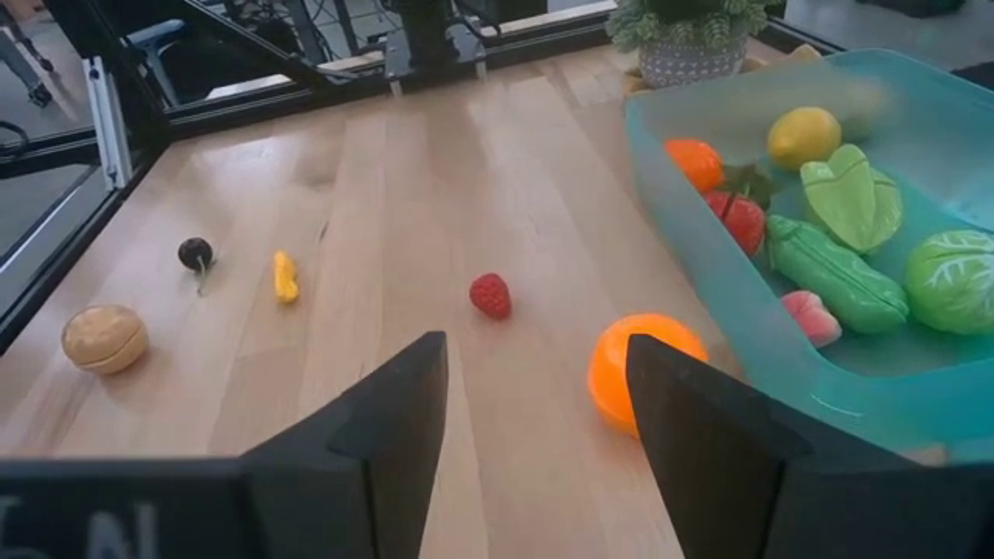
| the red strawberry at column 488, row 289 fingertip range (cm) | 19.5 |
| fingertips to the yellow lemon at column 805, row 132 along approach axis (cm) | 25.6 |
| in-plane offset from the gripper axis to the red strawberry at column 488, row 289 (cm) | left: 1.6, down: 5.9 |
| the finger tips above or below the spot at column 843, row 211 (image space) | below |
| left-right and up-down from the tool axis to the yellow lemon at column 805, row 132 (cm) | right: 20.0, up: 2.7 |
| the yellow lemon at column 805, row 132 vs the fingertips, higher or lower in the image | higher |
